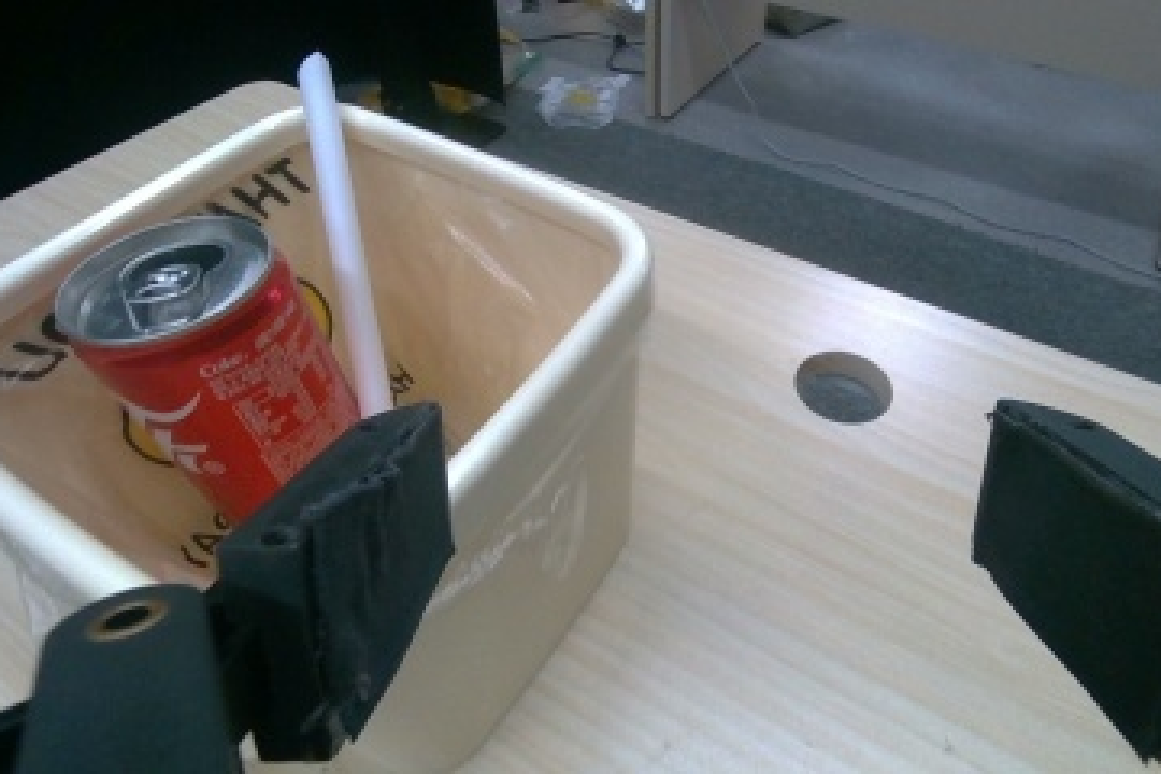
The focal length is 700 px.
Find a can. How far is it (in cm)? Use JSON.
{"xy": [208, 378], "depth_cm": 18.3}
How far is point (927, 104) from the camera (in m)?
1.834
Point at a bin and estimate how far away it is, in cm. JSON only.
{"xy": [549, 469], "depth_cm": 18.5}
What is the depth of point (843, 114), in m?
1.798
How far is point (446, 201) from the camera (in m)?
0.252
